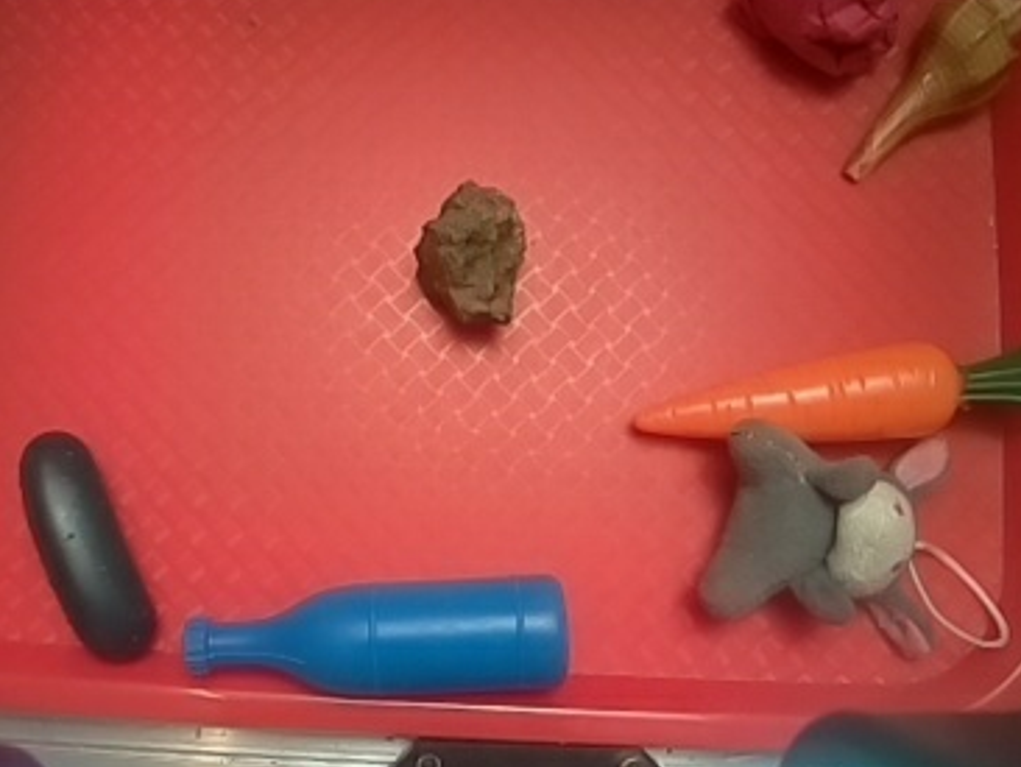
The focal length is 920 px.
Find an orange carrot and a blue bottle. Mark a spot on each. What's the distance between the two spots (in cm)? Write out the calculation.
Orange carrot: pixel (838, 383), depth ≈ 29.7 cm
Blue bottle: pixel (380, 637), depth ≈ 28.0 cm
Gap across the image ≈ 16.9 cm
Depth gap = 29.7 − 28.0 = 1.7 cm
Straight-line distance = √(gap across the image² + depth gap²) = √(16.9² + 1.7²) = 17.0 cm
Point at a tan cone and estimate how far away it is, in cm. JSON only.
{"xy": [944, 73], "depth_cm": 30.0}
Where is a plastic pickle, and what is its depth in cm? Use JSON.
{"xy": [85, 542], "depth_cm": 29.2}
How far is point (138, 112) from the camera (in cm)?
32.9
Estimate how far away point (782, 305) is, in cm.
31.9
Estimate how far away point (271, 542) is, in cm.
31.3
